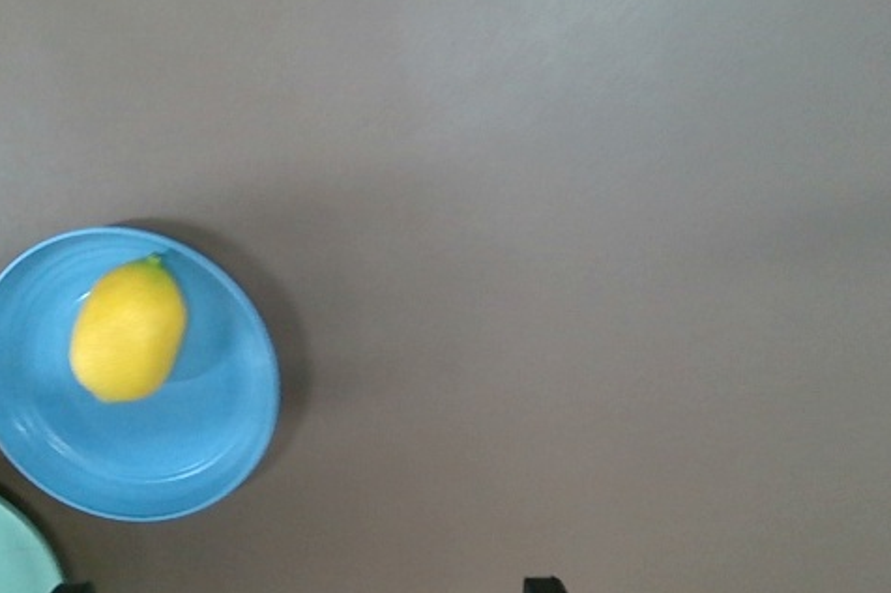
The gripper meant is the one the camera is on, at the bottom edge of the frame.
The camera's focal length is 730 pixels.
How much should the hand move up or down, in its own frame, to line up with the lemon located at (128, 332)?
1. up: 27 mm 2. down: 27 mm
1
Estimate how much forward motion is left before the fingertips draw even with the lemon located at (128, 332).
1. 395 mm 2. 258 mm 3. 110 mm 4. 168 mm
2
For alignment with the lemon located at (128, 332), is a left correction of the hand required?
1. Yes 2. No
1
